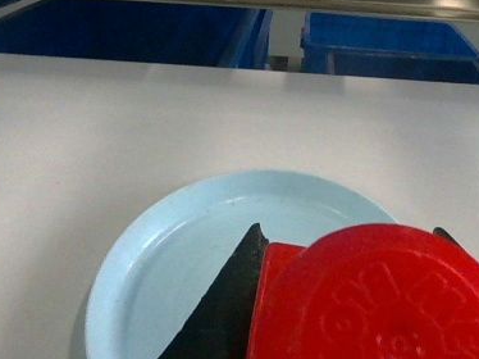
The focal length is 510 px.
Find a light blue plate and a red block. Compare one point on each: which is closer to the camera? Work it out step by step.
Light blue plate: at (177, 282), depth ≈ 29.3 cm
Red block: at (393, 332), depth ≈ 6.2 cm
Depths: 6.2 < 29.3
Answer: red block
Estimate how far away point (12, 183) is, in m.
0.36
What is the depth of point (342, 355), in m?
0.06
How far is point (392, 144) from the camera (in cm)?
41.8
